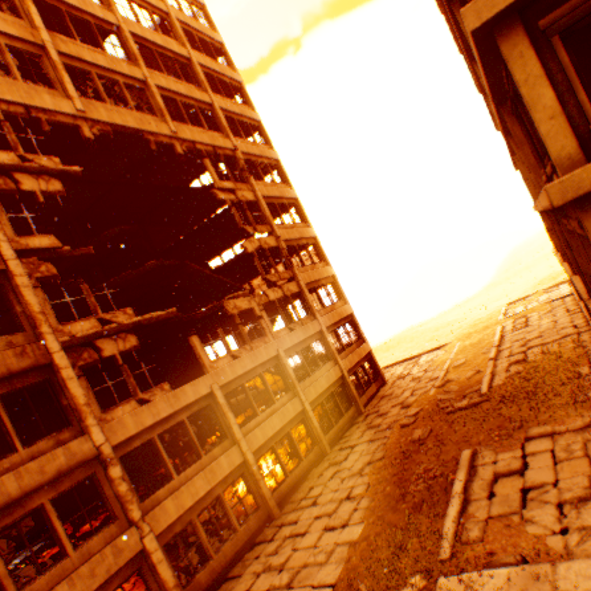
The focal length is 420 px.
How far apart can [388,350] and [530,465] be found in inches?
1585

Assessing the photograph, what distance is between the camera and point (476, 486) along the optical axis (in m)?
11.3

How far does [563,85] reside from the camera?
6.52 meters

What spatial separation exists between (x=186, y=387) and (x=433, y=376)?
15.4 meters

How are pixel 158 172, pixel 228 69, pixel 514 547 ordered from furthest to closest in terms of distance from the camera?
1. pixel 158 172
2. pixel 228 69
3. pixel 514 547

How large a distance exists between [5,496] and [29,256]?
6993 mm

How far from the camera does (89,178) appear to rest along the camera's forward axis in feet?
75.6

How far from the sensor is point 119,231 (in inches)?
921

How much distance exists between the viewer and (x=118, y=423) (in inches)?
535

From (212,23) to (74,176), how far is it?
2116cm

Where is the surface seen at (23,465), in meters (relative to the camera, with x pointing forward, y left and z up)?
(11.36, 6.91, -4.40)

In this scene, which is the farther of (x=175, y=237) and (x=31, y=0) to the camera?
(x=175, y=237)

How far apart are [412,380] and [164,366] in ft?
52.9

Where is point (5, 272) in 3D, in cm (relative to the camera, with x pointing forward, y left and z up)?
(1318, 833, 63)

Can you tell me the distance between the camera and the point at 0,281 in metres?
13.0

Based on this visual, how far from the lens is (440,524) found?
10.5 metres

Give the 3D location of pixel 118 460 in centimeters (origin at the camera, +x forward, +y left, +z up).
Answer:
(1322, 531, -505)

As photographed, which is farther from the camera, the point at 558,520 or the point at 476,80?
the point at 476,80

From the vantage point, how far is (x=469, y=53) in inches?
590

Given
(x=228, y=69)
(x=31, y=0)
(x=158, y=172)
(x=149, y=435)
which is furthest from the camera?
(x=158, y=172)

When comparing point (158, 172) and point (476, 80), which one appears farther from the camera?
point (158, 172)

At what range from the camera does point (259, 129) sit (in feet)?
101

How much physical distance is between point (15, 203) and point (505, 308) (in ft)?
107
